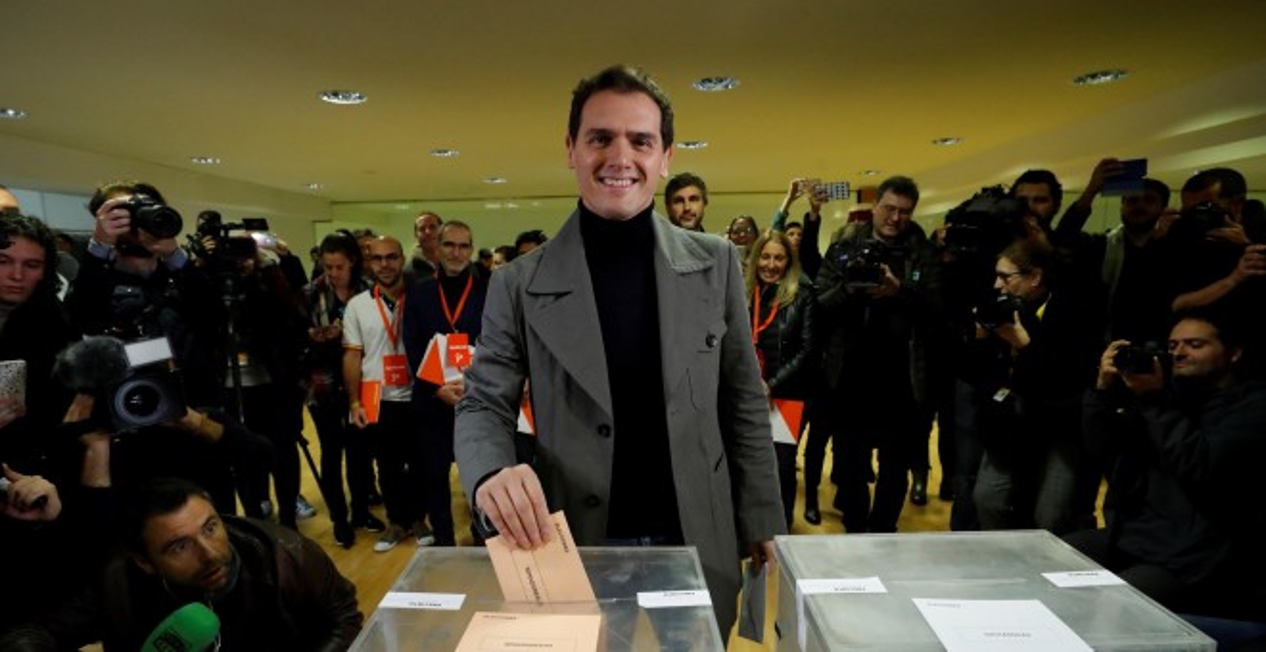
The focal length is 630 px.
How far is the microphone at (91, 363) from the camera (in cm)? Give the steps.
Edge pixels: (54, 366), (129, 365)
Actual size parallel to the image plane ≈ 19.4 cm
Size in pixels = √((129 - 54)² + (366 - 365)²) = 75 px
Depth = focal length × actual size / size in pixels = 630 × 19.4 / 75 = 163.0 cm
